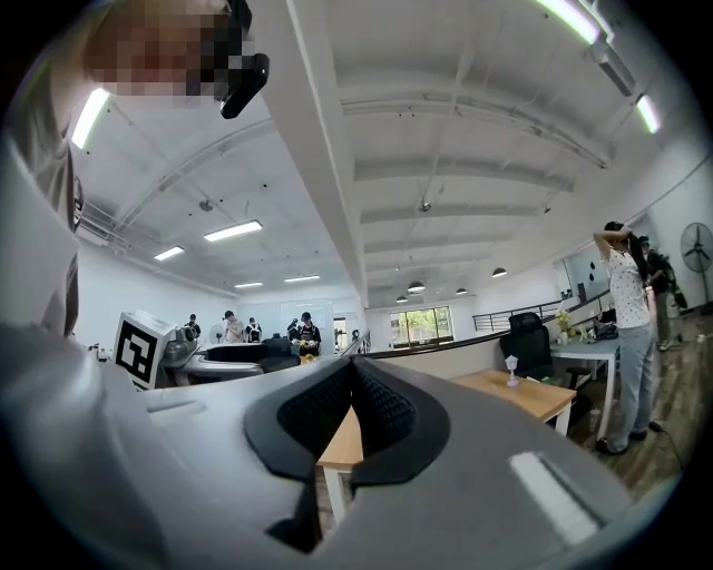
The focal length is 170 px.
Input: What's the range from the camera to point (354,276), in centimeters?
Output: About 315.6 cm.
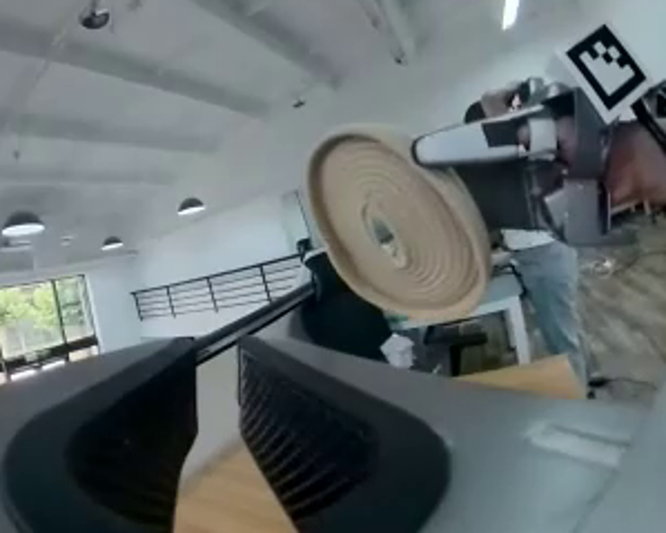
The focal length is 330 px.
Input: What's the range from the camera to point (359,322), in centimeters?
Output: About 141.3 cm.
